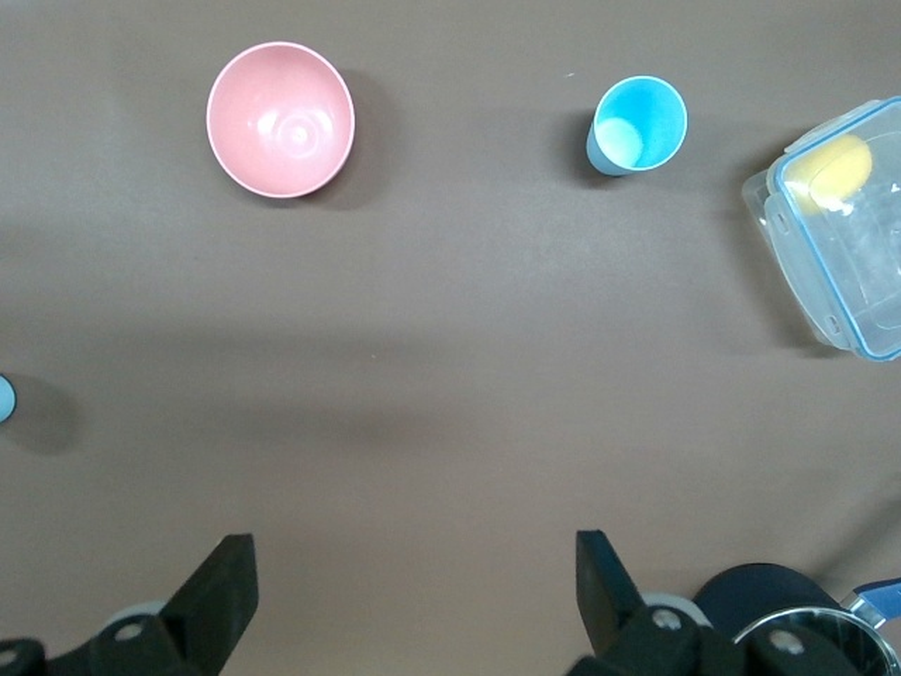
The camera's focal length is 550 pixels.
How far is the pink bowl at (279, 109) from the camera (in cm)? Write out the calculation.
Physical size ~ 13.8 cm
Opposite edges: (280, 42), (280, 197)
Size in pixels = 197 - 42 = 155 px
Distance = focal length * physical size / size in pixels = 550 * 13.8 / 155 = 49.0 cm
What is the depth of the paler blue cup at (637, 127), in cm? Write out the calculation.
Physical size ~ 8.9 cm
Opposite edges: (637, 76), (637, 171)
Size in pixels = 171 - 76 = 95 px
Distance = focal length * physical size / size in pixels = 550 * 8.9 / 95 = 51.5 cm
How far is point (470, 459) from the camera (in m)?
0.572
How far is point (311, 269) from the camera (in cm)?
55.5
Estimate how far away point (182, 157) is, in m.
0.547
